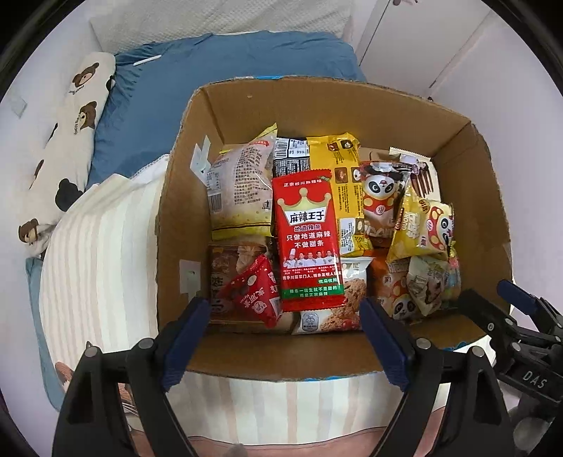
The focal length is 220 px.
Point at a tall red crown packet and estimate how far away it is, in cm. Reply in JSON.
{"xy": [308, 242], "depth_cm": 19.2}
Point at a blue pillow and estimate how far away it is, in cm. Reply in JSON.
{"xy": [218, 70], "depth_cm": 67.8}
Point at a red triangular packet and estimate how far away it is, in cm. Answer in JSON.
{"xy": [251, 293], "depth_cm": 18.5}
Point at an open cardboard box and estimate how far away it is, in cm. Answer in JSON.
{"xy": [316, 105], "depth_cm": 19.0}
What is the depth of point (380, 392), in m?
0.195
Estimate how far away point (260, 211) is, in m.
0.190
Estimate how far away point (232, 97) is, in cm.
17.7
